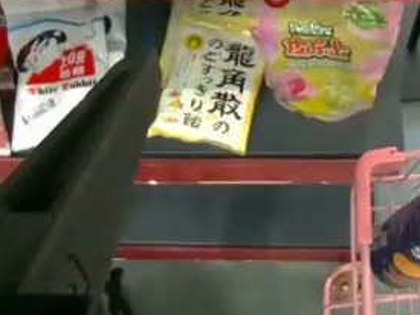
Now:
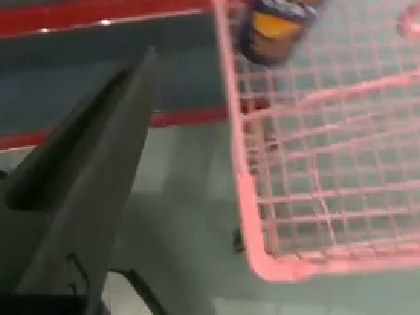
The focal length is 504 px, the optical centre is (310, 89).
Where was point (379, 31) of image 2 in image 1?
out of view
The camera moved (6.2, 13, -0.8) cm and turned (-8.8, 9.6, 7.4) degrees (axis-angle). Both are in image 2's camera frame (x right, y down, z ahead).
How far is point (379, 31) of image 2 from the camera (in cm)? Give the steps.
Same point in image 1: out of view, so can't triangulate
Depth ≈ 120.0 cm
